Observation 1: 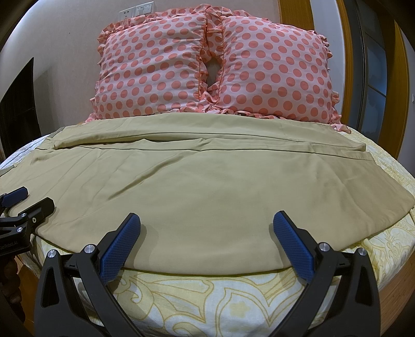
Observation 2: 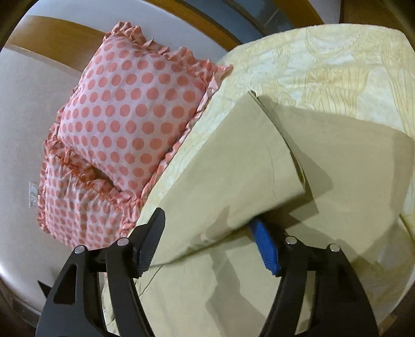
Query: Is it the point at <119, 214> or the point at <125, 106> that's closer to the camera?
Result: the point at <125, 106>
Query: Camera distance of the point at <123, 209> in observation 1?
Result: approx. 12.5 cm
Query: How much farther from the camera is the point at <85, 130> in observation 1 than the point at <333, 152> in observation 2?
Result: 28.1 cm
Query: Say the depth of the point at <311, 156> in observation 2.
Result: approx. 10.4 cm
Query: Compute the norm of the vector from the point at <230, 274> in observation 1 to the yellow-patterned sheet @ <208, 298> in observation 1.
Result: approx. 2.1 cm
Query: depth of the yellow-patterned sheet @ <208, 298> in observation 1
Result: approx. 6.8 cm
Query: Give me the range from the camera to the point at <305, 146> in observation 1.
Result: approx. 22.3 cm
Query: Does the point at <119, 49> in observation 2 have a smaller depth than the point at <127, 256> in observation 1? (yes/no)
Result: no
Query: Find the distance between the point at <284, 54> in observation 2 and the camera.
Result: approx. 17.5 cm
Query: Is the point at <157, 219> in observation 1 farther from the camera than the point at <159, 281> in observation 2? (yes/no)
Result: no
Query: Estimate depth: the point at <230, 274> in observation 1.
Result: approx. 8.2 cm
